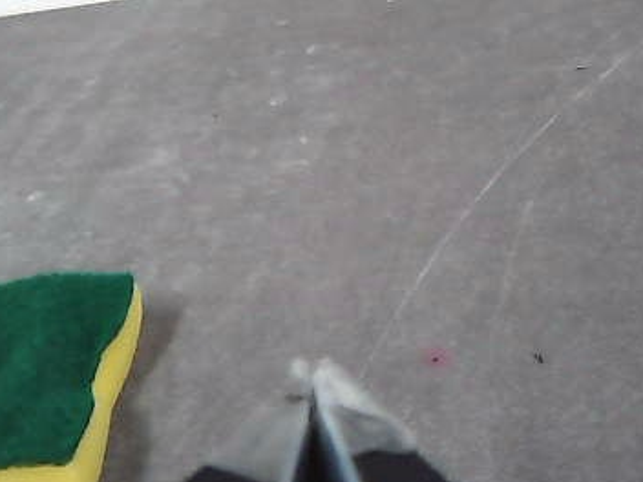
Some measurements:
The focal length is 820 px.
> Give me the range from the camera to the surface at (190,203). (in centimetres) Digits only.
44.0
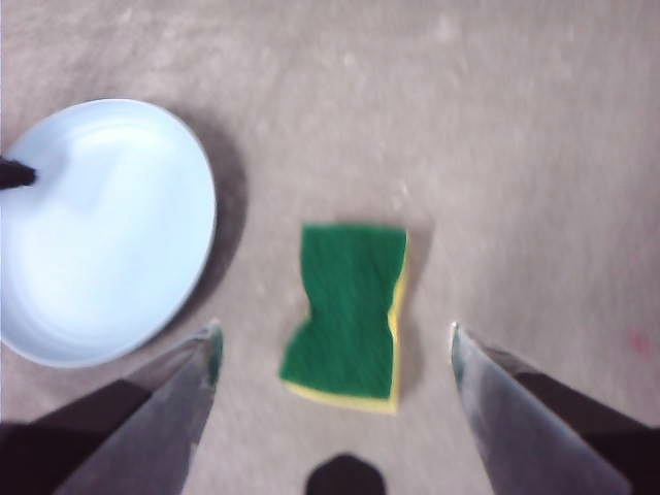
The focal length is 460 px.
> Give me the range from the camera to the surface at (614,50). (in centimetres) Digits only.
30.9
